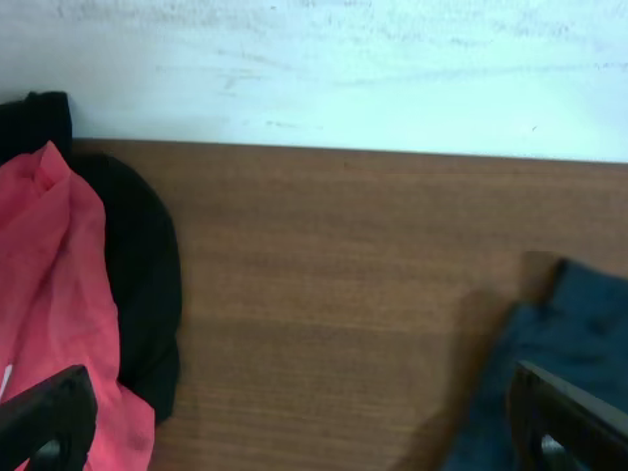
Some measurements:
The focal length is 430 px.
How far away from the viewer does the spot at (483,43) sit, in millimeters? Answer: The camera sees the spot at (483,43) at a depth of 260 millimeters.
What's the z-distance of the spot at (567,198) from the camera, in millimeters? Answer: The distance from the camera to the spot at (567,198) is 335 millimeters.
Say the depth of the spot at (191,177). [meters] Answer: Seen from the camera, the spot at (191,177) lies at a depth of 0.342 meters.
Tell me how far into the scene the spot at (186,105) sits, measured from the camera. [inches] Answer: The spot at (186,105) appears at a camera distance of 12.7 inches.
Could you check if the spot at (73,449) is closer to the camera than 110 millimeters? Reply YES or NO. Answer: YES
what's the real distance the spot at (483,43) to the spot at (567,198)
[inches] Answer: Straight-line distance, the spot at (483,43) to the spot at (567,198): 5.9 inches.
